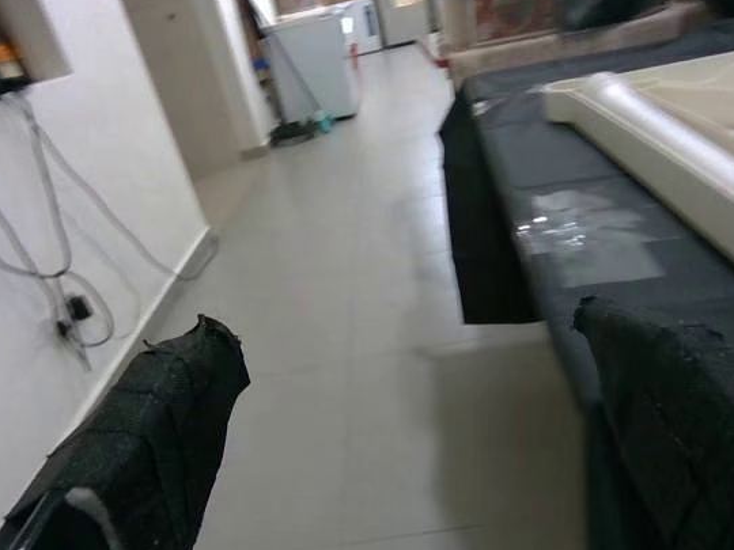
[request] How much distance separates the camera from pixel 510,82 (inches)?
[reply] I'd say 32.4 in.
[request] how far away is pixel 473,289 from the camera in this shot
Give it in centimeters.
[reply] Maybe 115.9 cm.
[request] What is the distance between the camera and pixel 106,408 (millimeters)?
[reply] About 76 mm.
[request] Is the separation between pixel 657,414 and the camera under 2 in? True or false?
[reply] False
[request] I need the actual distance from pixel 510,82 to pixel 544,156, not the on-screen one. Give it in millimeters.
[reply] 355 mm or so.
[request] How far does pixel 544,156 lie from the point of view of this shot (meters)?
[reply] About 0.519 m from the camera.
